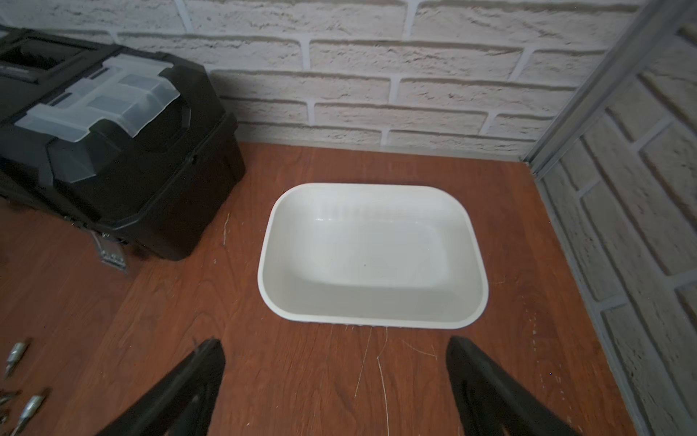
* **gripper approach offset of the black toolbox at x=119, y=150:** 16.5 cm
* **Cam view up-or-down from the gripper axis for the black toolbox:** Up
* **the black toolbox lateral side vs the fingertips:** Left
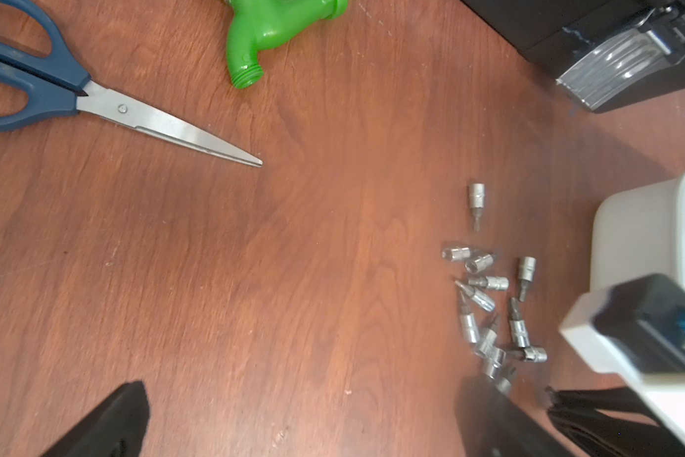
* **gripper approach offset of the green pipe fitting:** 15.9 cm
* **Cam view up-or-down from the gripper axis for the green pipe fitting:** Up
* **the green pipe fitting lateral side vs the fingertips:** Left
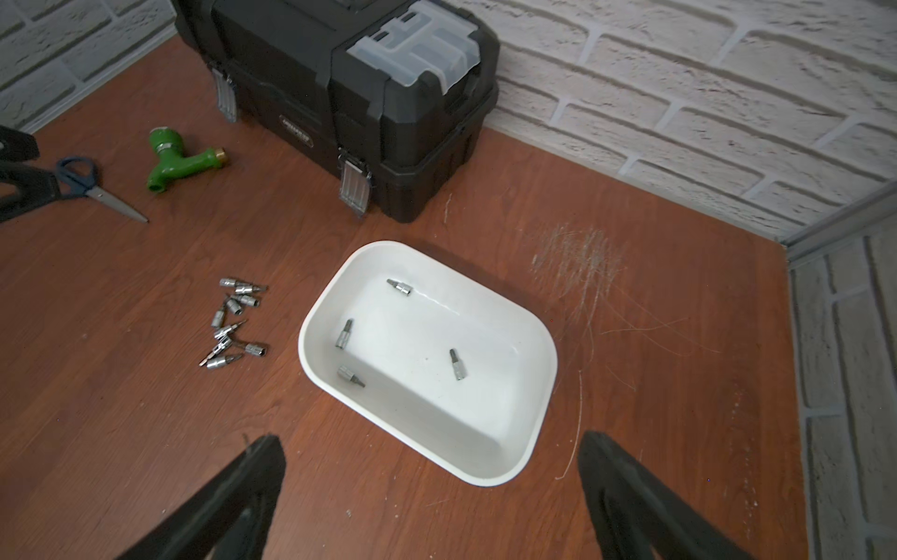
* **gripper approach offset of the black toolbox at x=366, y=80:** 29.5 cm
* **Cam view up-or-down from the gripper axis for the black toolbox:** Up
* **the black toolbox lateral side vs the fingertips:** Left
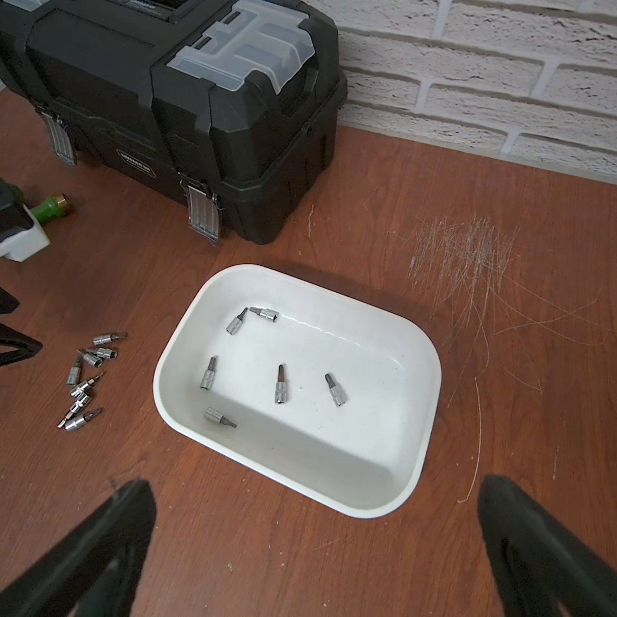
* **gripper approach offset of the black toolbox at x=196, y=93:** 29.5 cm
* **Cam view up-or-down from the gripper axis for the black toolbox:** Up
* **the black toolbox lateral side vs the fingertips:** Left
